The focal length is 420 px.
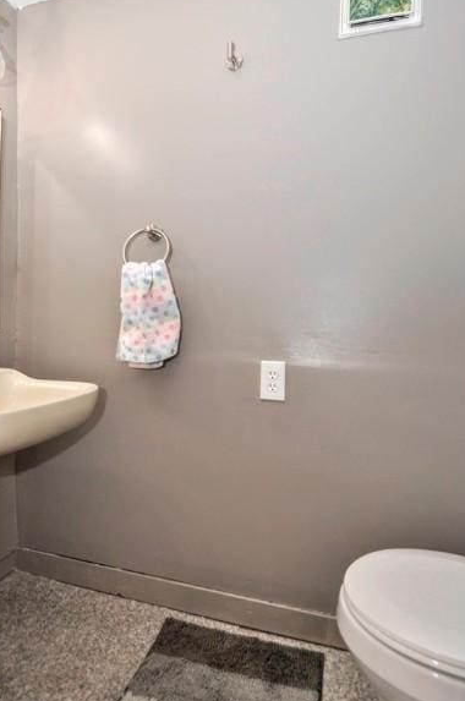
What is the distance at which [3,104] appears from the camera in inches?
56.6

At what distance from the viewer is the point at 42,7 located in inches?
57.8

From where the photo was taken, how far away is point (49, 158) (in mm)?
1481

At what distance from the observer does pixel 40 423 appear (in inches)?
41.2

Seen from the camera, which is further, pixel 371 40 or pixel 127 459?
pixel 127 459

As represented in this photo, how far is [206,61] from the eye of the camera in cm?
132

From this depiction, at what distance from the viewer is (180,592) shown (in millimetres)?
1427

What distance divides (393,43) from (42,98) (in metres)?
1.19

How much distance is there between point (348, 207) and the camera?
1229mm

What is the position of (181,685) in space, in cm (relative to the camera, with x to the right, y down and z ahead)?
(-14, 89, 114)

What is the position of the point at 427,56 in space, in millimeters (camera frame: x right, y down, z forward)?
(545, -824, 1158)

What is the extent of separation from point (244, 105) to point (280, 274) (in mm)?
549

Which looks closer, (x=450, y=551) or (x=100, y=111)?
(x=450, y=551)

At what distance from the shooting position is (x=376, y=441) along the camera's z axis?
4.09 feet

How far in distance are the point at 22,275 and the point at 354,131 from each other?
4.07ft

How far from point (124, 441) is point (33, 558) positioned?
610 millimetres

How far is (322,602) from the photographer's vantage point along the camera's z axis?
1.32 metres

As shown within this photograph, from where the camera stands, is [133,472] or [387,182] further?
[133,472]

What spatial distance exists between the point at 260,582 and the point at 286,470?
15.0 inches

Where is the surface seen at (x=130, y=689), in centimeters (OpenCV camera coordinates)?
(-27, 88, 112)

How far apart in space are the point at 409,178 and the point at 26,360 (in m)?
1.42
